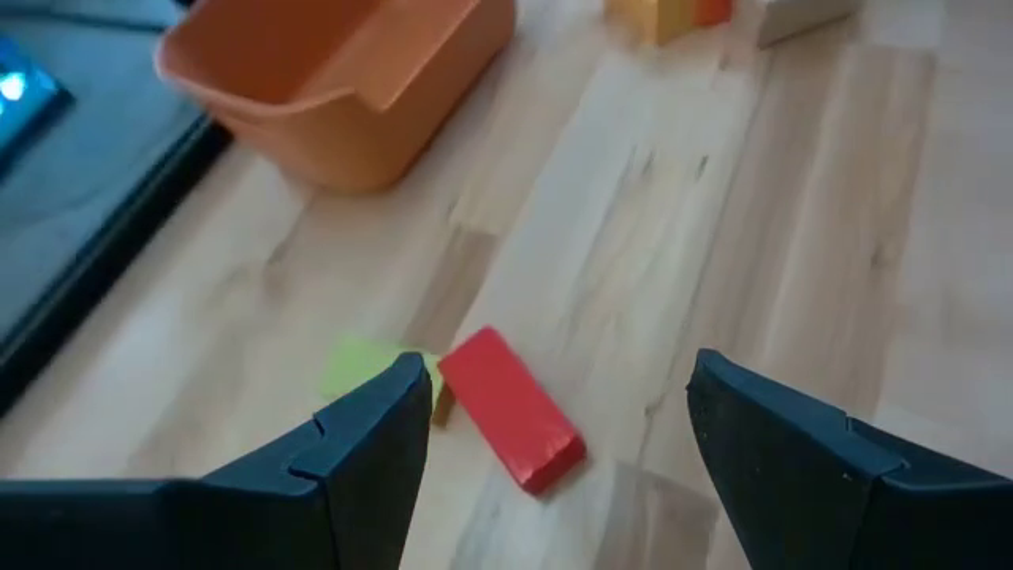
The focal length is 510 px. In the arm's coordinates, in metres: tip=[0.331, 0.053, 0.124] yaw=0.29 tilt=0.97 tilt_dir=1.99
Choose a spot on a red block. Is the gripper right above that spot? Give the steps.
Red block: pixel (535, 442)
Where the gripper would land: (594, 502)
Error right in the picture ≈ -0.018 m
Error up in the picture ≈ 0.016 m
Picture right, in the arm's axes = (cos(yaw), sin(yaw)) = (cos(0.29), sin(0.29)) = (0.958, 0.286)
Picture up, in the arm's axes = (-sin(yaw), cos(yaw)) = (-0.286, 0.958)
Move = error right × picture right + error up × picture up = -0.018 × (0.958, 0.286) + 0.016 × (-0.286, 0.958) = (-0.022, 0.010) m
Goal = tip + move = (0.331, 0.053) + (-0.022, 0.010) = (0.309, 0.063) m
Distance to move = √((-0.022)² + 0.010²) = 0.024 m
Lined up (within 0.02 m)? 0.024 ≥ 0.02, so no
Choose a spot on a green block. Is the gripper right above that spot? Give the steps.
Green block: pixel (364, 357)
Where the gripper would land: (594, 502)
Error right in the picture ≈ -0.104 m
Error up in the picture ≈ 0.069 m
Picture right, in the arm's axes = (cos(yaw), sin(yaw)) = (cos(0.29), sin(0.29)) = (0.958, 0.286)
Picture up, in the arm's axes = (-sin(yaw), cos(yaw)) = (-0.286, 0.958)
Move = error right × picture right + error up × picture up = -0.104 × (0.958, 0.286) + 0.069 × (-0.286, 0.958) = (-0.119, 0.036) m
Goal = tip + move = (0.331, 0.053) + (-0.119, 0.036) = (0.212, 0.089) m
Distance to move = √((-0.119)² + 0.036²) = 0.124 m
Lined up (within 0.02 m)? 0.124 ≥ 0.02, so no
